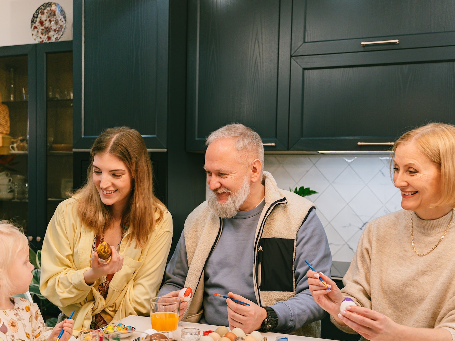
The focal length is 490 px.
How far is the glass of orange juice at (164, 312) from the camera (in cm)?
151.5
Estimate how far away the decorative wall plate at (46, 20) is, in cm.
360.5
